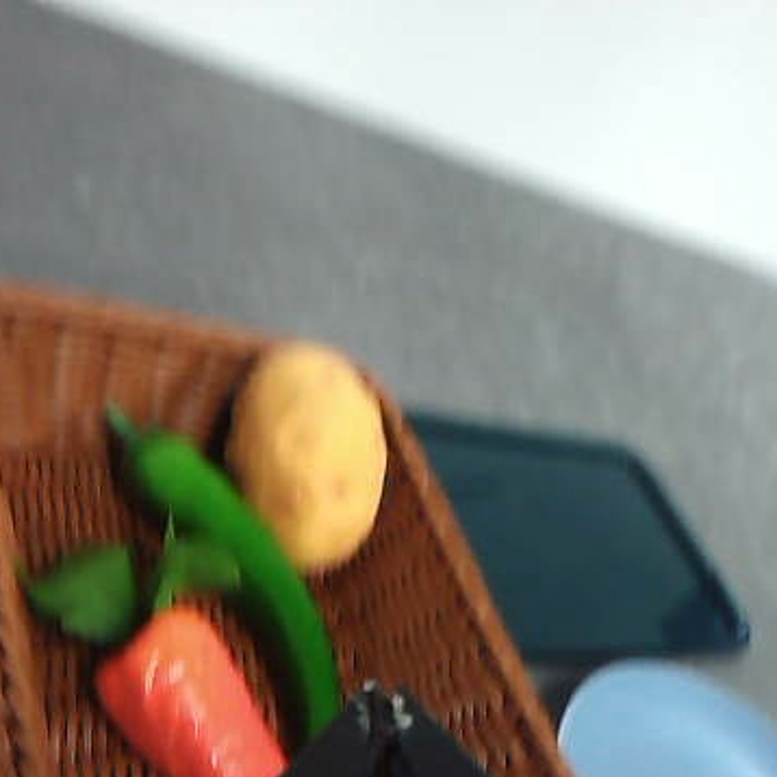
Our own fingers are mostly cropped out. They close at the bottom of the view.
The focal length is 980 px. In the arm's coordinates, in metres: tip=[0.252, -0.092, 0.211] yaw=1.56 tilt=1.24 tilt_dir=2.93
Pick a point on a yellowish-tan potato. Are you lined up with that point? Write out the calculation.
Yellowish-tan potato: at (307, 452)
Going straight down, the gripper lands: below the picture
Gap right in the picture: about 0.040 m
Gap up in the picture: about 0.222 m
Picture right, in the arm's axes = (cos(yaw), sin(yaw)) = (cos(1.56), sin(1.56)) = (0.011, 1.000)
Picture up, in the arm's axes = (-sin(yaw), cos(yaw)) = (-1.000, 0.011)
Move = gap right * picture right + gap up * picture up = 0.040 * (0.011, 1.000) + 0.222 * (-1.000, 0.011) = (-0.222, 0.042) m
New position = tip + move = (0.252, -0.092) + (-0.222, 0.042) = (0.030, -0.050) m
Distance to move = sqrt((-0.222)^2 + 0.042^2) = 0.226 m
Lined up (within 0.02 m)? 0.226 >= 0.02, so no
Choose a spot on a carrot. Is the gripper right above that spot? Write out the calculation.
Carrot: at (187, 708)
Going straight down, the gripper lands: below the picture
Gap right in the picture: about 0.019 m
Gap up in the picture: about 0.114 m
Picture right, in the arm's axes = (cos(yaw), sin(yaw)) = (cos(1.56), sin(1.56)) = (0.011, 1.000)
Picture up, in the arm's axes = (-sin(yaw), cos(yaw)) = (-1.000, 0.011)
Move = gap right * picture right + gap up * picture up = 0.019 * (0.011, 1.000) + 0.114 * (-1.000, 0.011) = (-0.114, 0.020) m
New position = tip + move = (0.252, -0.092) + (-0.114, 0.020) = (0.138, -0.072) m
Distance to move = sqrt((-0.114)^2 + 0.020^2) = 0.116 m
Lined up (within 0.02 m)? 0.116 >= 0.02, so no
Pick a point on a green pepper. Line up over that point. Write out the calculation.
Green pepper: at (239, 558)
Going straight down, the gripper lands: below the picture
Gap right in the picture: about 0.030 m
Gap up in the picture: about 0.188 m
Picture right, in the arm's axes = (cos(yaw), sin(yaw)) = (cos(1.56), sin(1.56)) = (0.011, 1.000)
Picture up, in the arm's axes = (-sin(yaw), cos(yaw)) = (-1.000, 0.011)
Move = gap right * picture right + gap up * picture up = 0.030 * (0.011, 1.000) + 0.188 * (-1.000, 0.011) = (-0.188, 0.032) m
New position = tip + move = (0.252, -0.092) + (-0.188, 0.032) = (0.064, -0.060) m
Distance to move = sqrt((-0.188)^2 + 0.032^2) = 0.191 m
Lined up before moving (within 0.02 m)? 0.191 >= 0.02, so no
